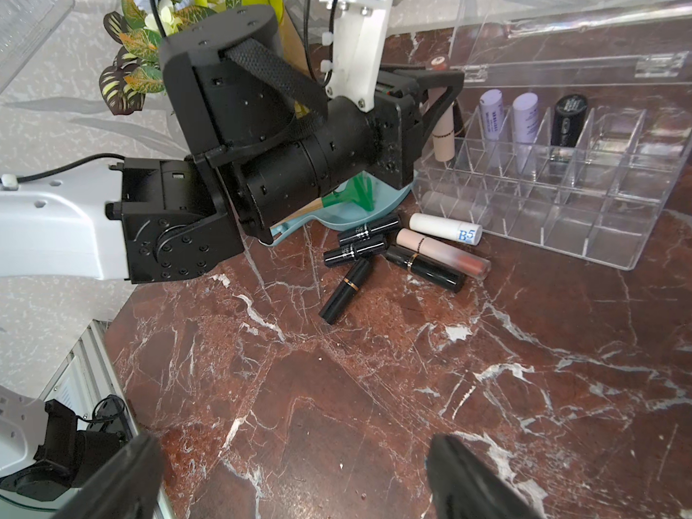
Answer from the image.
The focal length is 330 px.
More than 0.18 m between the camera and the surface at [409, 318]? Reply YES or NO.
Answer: YES
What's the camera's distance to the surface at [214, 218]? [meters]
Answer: about 0.201 m
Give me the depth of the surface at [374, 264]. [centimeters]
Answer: about 38.9 cm
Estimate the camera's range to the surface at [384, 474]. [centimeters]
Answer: about 29.4 cm
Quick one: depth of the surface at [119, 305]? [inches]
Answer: about 25.6 in
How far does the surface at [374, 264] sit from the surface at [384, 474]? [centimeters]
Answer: about 19.4 cm
